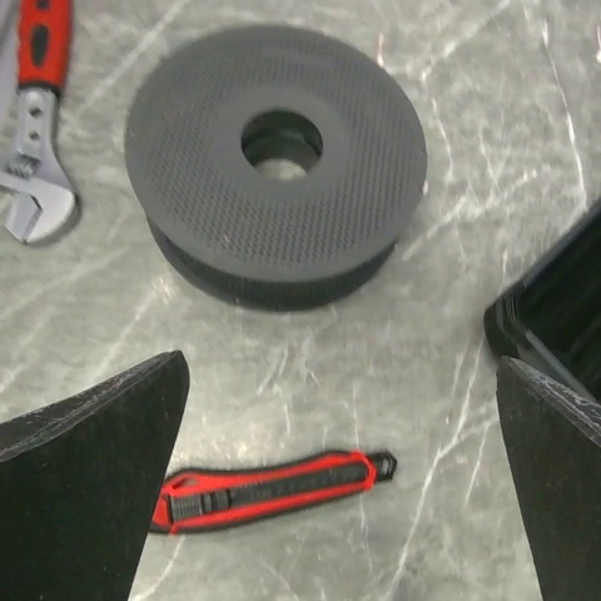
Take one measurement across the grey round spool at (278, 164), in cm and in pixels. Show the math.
Real size: about 19.6 cm
Endpoints: (149, 219), (412, 108)
Size in the image = sqrt((412 - 149)^2 + (219 - 108)^2) = 285 px
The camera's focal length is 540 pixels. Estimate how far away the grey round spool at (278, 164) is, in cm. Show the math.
Distance = focal length * real size / size in the image = 540 * 19.6 / 285 = 37.1 cm
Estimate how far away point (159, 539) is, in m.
0.33
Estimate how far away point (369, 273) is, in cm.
40.3
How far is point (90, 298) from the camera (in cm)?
37.0
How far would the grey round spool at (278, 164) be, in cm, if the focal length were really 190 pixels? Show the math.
Distance = focal length * real size / size in the image = 190 * 19.6 / 285 = 13.1 cm
